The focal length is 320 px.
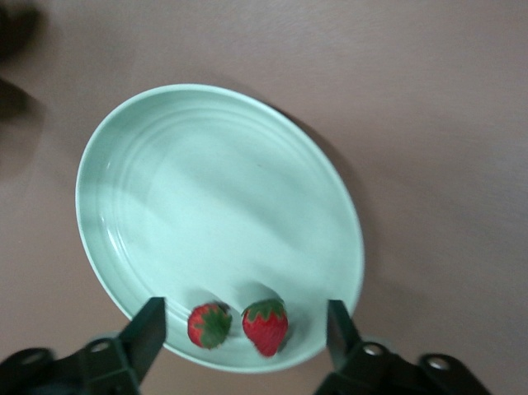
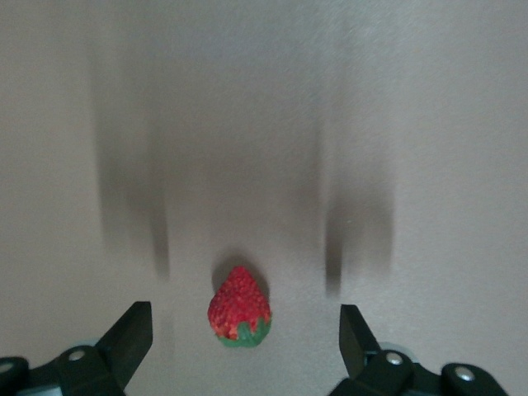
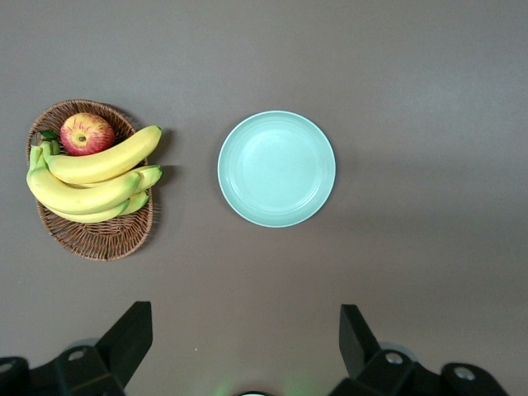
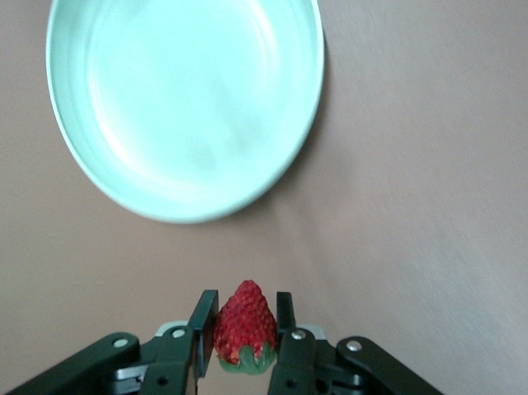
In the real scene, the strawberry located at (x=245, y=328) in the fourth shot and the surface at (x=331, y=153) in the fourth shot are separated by 12.4 centimetres, point to point.
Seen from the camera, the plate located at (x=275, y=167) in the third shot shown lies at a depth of 56.2 centimetres.
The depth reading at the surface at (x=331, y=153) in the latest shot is 20.8 centimetres.
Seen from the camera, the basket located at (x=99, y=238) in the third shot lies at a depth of 59.0 centimetres.
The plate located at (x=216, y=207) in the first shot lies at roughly 21.8 centimetres from the camera.
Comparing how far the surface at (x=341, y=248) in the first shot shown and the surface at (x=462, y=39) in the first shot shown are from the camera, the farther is the surface at (x=341, y=248) in the first shot shown.
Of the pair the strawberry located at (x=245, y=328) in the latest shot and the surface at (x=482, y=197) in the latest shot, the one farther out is the surface at (x=482, y=197) in the latest shot.
